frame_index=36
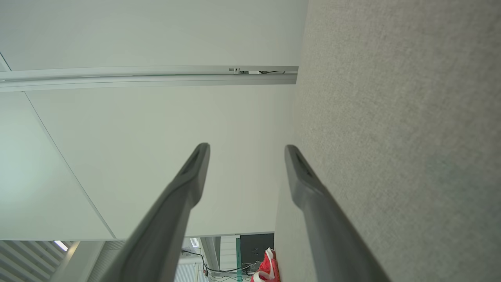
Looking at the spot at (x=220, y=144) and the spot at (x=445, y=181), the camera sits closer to the spot at (x=445, y=181).
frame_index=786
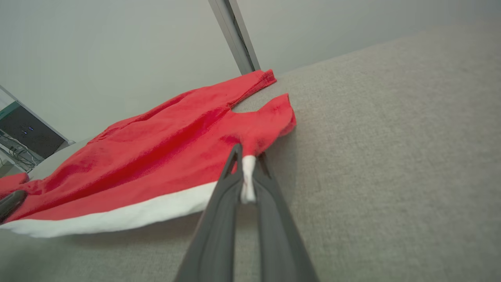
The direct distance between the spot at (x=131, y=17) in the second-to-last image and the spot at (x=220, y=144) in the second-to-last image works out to 518 millimetres.
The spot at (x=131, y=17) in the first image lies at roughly 549 millimetres from the camera.
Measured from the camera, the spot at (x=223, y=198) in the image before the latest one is 1033 millimetres away.
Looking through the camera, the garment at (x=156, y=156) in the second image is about 212 millimetres away.
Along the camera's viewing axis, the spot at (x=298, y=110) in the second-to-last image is 359 millimetres out.
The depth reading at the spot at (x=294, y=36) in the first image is 614 millimetres.
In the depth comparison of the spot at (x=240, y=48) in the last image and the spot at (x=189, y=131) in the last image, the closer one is the spot at (x=189, y=131) in the last image.
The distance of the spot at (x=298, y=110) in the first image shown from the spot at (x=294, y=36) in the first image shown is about 379 millimetres.
